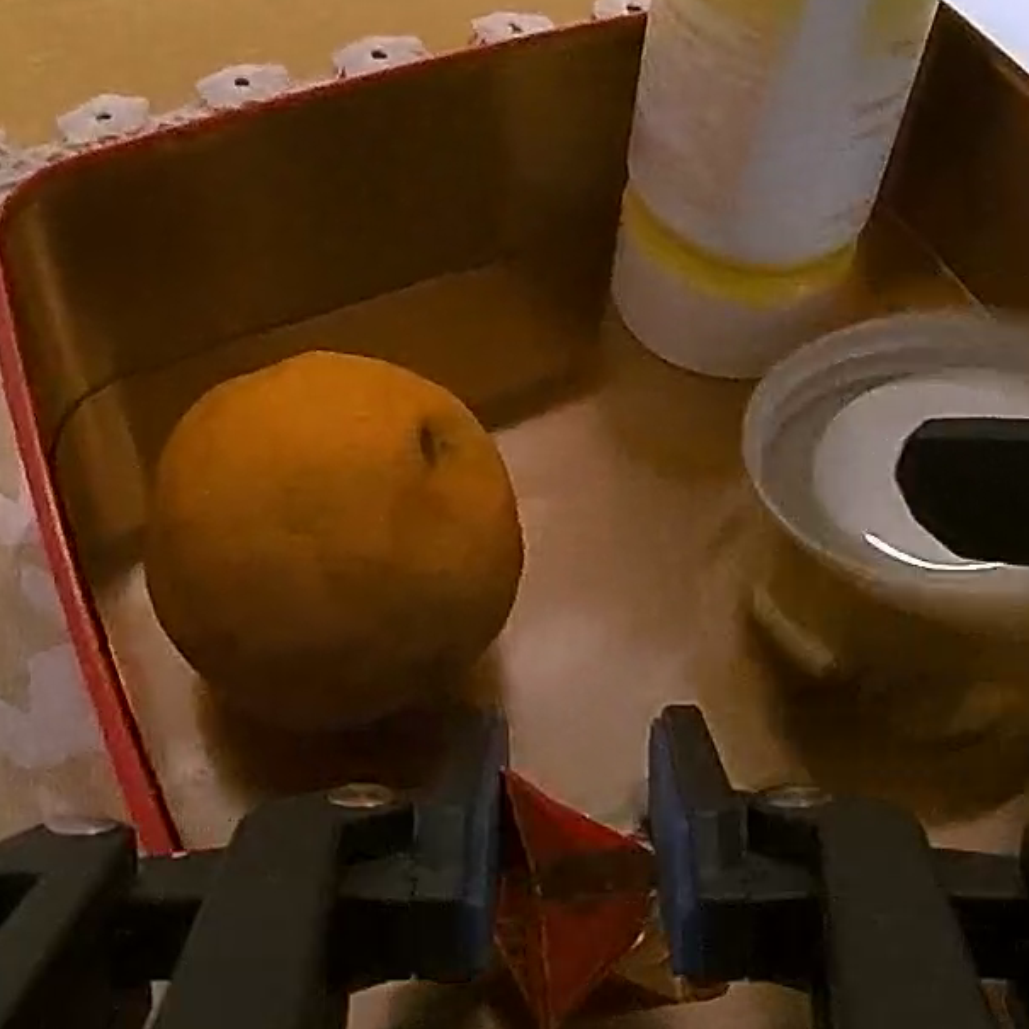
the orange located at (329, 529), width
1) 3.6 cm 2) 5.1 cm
2

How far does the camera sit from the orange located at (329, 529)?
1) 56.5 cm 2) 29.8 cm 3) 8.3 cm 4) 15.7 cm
4

